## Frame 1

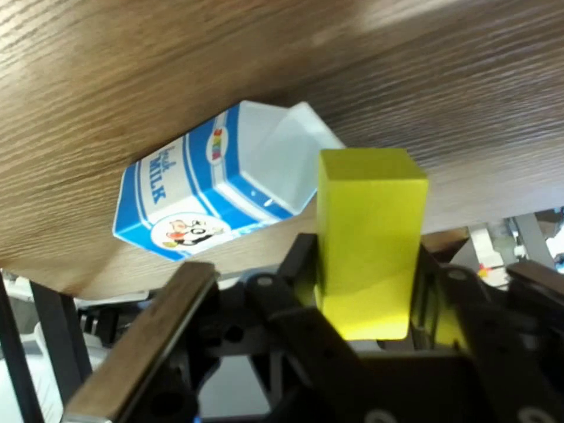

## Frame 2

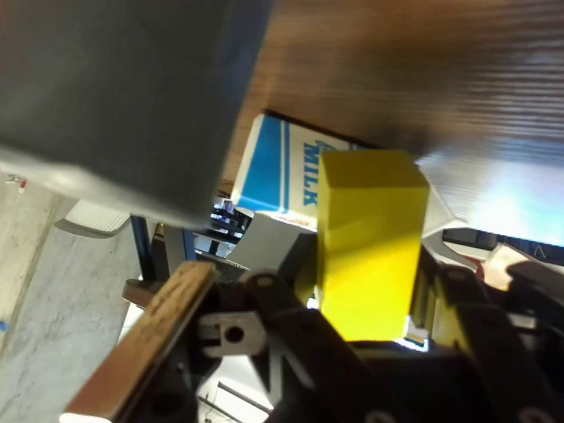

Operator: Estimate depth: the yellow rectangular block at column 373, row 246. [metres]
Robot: Somewhere near 0.139 metres.
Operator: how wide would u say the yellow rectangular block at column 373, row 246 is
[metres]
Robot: My estimate is 0.033 metres.
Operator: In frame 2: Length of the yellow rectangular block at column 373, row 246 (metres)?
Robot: About 0.068 metres.
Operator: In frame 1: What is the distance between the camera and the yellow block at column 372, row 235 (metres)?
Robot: It's about 0.135 metres away.
